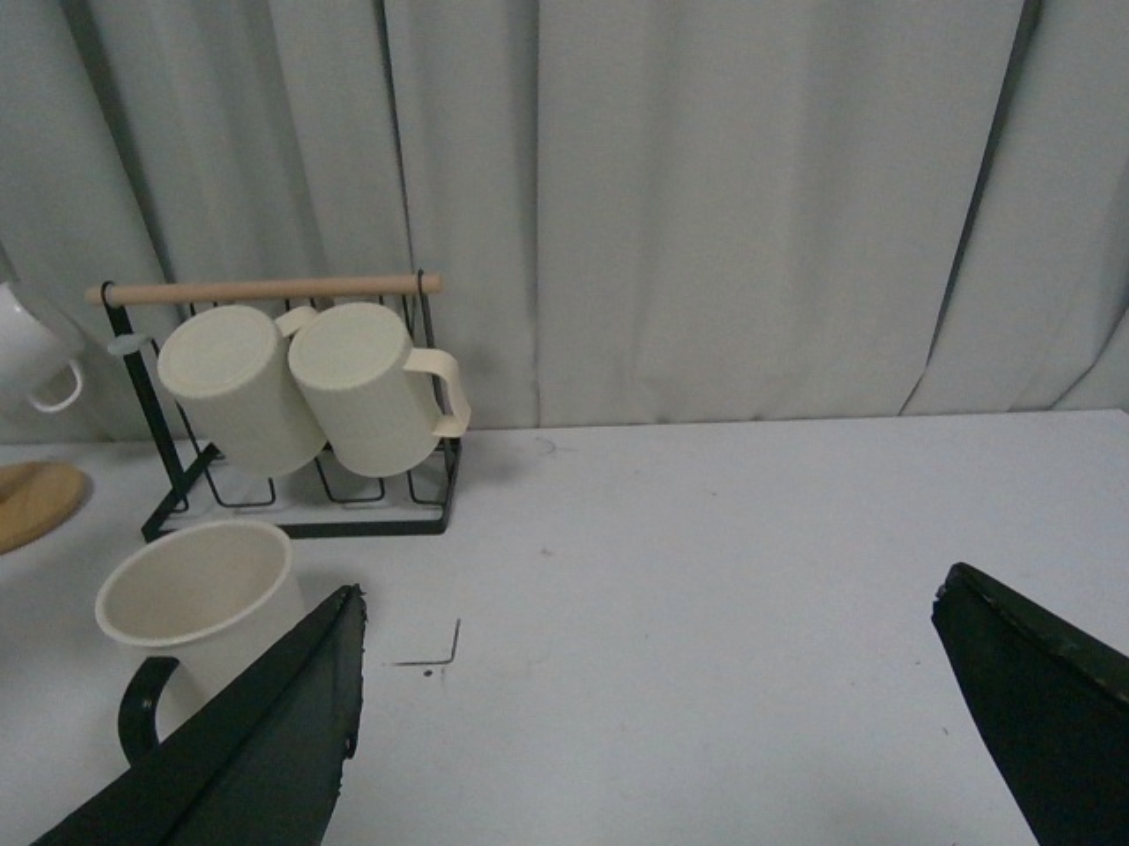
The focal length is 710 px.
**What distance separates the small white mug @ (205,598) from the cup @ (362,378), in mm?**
154 mm

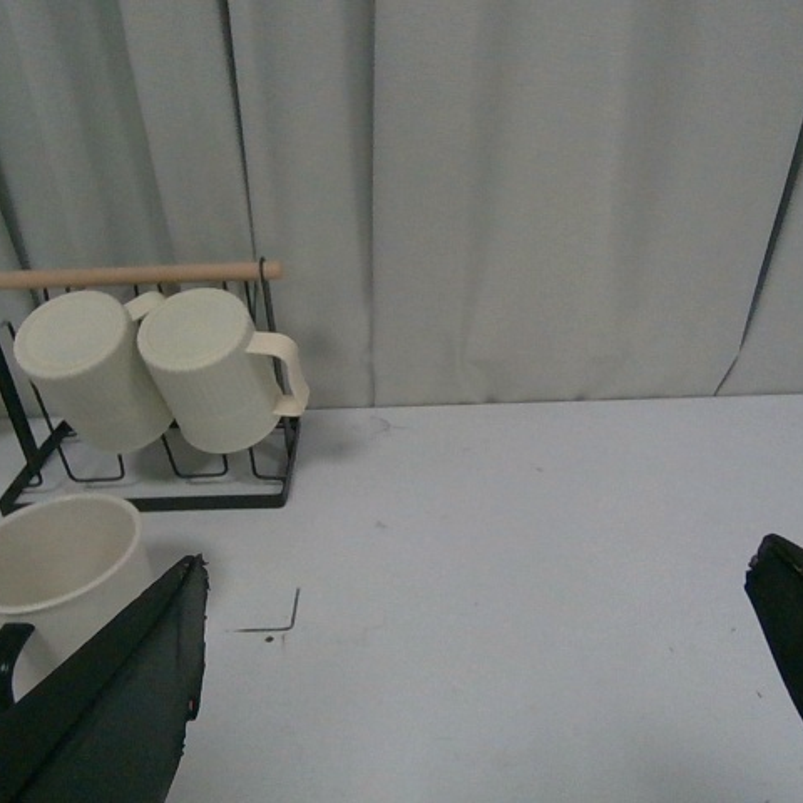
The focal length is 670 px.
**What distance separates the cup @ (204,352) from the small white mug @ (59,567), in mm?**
157 mm

